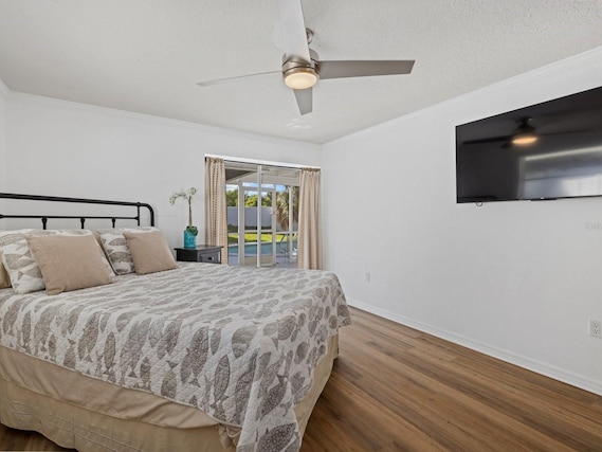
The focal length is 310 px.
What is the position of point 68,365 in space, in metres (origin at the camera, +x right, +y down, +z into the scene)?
(-1.23, 0.74, 1.56)

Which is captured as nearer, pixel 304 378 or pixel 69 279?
pixel 304 378

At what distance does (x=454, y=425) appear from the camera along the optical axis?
6.48 feet

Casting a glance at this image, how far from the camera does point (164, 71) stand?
8.30ft

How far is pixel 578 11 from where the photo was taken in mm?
1931

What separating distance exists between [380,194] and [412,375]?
2.35 metres

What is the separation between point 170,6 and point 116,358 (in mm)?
1968

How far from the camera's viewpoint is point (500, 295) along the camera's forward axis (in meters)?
2.99

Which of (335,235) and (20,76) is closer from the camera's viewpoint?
(20,76)

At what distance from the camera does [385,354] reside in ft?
9.81

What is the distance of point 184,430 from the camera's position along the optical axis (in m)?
1.38

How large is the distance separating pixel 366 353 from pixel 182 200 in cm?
282

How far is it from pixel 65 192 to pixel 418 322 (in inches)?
166

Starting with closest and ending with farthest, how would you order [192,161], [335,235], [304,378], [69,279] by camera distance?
[304,378] → [69,279] → [192,161] → [335,235]

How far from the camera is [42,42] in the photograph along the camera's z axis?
81.9 inches

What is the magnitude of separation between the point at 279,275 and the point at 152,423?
137cm

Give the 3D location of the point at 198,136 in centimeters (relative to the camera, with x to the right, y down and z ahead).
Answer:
(-138, -120, 403)

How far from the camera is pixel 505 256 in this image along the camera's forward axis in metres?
2.96

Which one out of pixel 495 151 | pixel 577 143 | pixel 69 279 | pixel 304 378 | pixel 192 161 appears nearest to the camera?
pixel 304 378

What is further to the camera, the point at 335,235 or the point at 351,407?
the point at 335,235

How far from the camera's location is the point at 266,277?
8.23 ft

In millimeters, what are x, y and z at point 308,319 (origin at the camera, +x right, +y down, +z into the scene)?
(39, 548, 1807)

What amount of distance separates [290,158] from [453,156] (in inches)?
94.4
